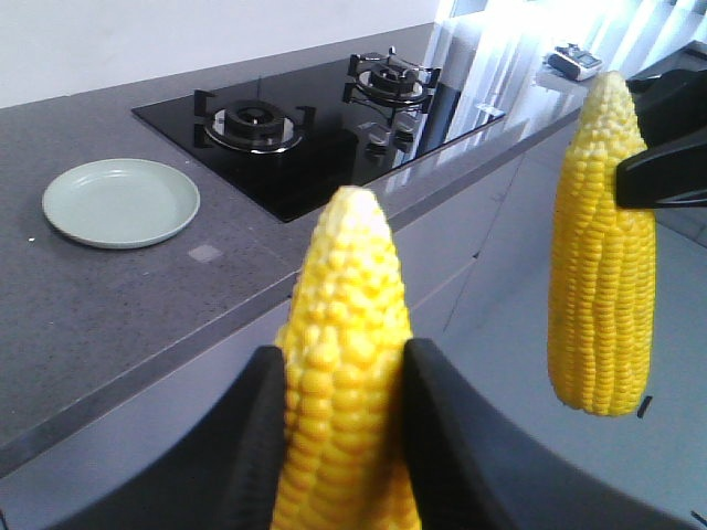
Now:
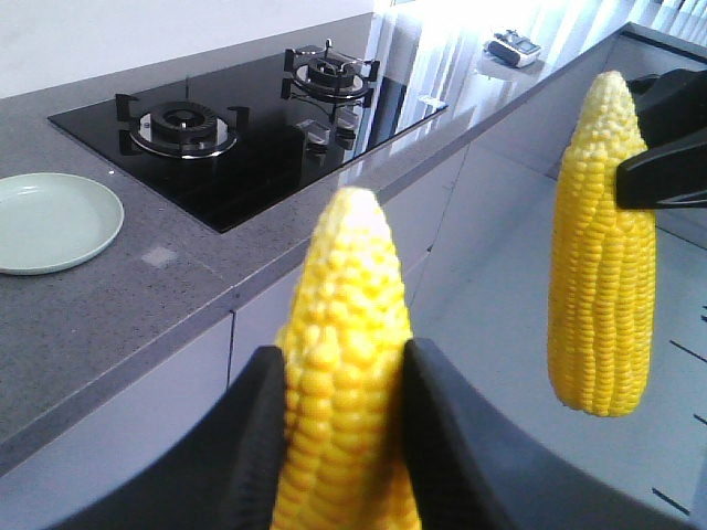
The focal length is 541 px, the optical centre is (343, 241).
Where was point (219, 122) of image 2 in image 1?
[286, 120]
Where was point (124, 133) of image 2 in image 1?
[199, 127]
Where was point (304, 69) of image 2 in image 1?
[366, 74]
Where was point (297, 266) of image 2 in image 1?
hidden
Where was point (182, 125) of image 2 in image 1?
[254, 121]
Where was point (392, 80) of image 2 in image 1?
[450, 87]
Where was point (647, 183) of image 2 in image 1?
moved
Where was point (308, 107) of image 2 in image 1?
[367, 111]
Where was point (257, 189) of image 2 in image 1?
[319, 184]
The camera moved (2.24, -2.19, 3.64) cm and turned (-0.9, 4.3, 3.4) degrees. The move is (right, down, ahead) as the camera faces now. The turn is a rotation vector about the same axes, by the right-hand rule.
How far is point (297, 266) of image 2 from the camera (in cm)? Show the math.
In image 1: hidden, so can't triangulate
Depth: about 78.3 cm
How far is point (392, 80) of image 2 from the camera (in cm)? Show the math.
In image 1: (450, 87)
Lens distortion: small
Corrected for the turn = (450, 87) rotated by (0.9, -4.3, -3.4) degrees = (399, 75)
Disparity in x = 399 - 392 = 7 px, too small to triangulate
Depth: about 131.9 cm
